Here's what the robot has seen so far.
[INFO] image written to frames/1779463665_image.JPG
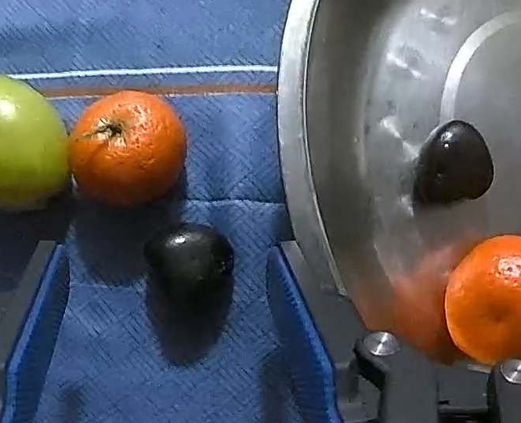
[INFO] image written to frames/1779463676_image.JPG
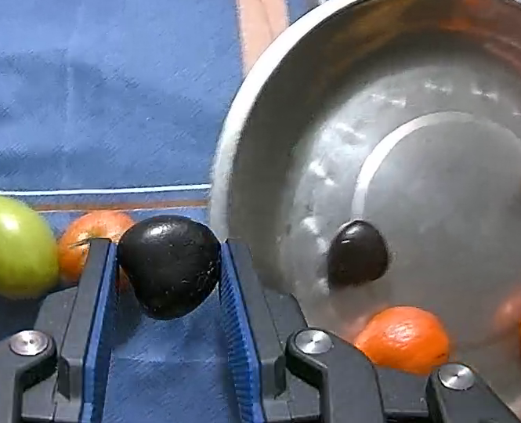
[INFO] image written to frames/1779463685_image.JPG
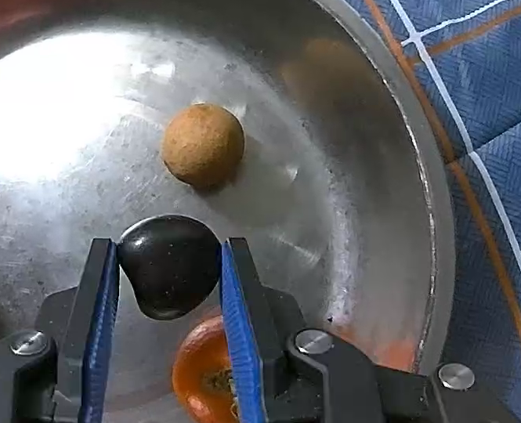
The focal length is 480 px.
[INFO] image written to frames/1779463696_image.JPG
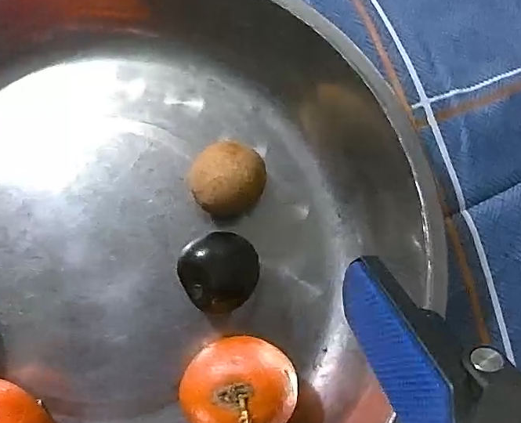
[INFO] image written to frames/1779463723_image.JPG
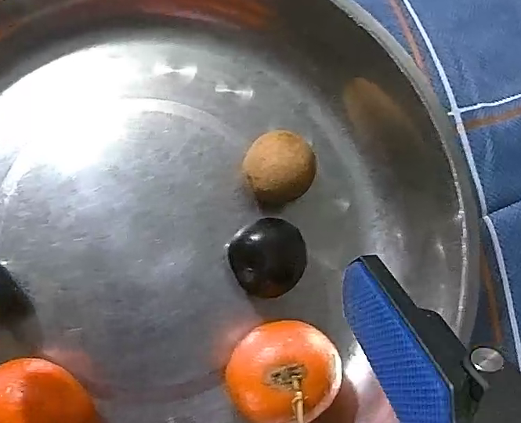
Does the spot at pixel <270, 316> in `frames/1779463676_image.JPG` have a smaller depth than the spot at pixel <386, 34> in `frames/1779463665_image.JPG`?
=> yes
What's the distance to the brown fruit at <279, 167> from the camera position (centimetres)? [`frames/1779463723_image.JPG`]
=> ~15.8 cm
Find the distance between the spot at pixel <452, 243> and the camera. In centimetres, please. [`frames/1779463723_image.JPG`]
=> ~15.9 cm
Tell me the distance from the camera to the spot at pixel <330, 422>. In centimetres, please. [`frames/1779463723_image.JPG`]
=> ~15.9 cm
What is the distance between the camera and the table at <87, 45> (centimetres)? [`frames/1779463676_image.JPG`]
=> ~22.7 cm
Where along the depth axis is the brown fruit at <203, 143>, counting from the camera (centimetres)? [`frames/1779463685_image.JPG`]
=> ~13.9 cm
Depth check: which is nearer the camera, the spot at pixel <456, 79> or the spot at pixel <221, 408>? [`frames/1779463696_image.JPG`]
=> the spot at pixel <221, 408>
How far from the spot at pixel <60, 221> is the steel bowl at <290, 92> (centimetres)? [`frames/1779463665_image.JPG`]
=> ~8.7 cm
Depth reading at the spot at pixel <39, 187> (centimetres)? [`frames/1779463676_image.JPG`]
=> ~21.1 cm
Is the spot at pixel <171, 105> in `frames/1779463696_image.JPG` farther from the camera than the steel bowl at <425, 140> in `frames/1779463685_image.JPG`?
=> yes
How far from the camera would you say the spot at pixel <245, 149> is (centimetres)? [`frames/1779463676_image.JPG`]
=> ~18.9 cm
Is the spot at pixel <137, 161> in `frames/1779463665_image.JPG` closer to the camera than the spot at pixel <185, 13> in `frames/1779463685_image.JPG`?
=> yes
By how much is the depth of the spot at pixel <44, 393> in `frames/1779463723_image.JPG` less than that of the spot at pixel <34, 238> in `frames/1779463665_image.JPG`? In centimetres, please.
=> 3.2 cm
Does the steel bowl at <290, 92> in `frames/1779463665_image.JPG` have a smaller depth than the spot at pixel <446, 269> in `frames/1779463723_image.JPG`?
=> yes
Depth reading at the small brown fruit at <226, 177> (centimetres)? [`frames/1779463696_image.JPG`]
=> ~15.3 cm
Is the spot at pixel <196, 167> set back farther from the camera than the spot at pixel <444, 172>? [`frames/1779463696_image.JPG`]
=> no
